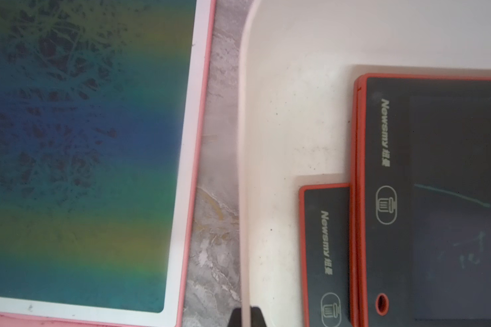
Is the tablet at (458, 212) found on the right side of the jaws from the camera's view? yes
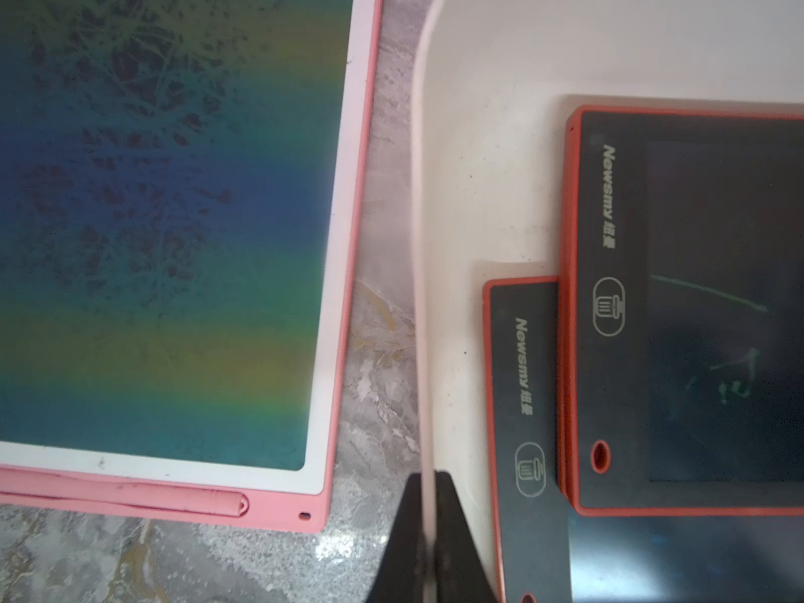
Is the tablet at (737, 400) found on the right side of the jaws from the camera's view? yes
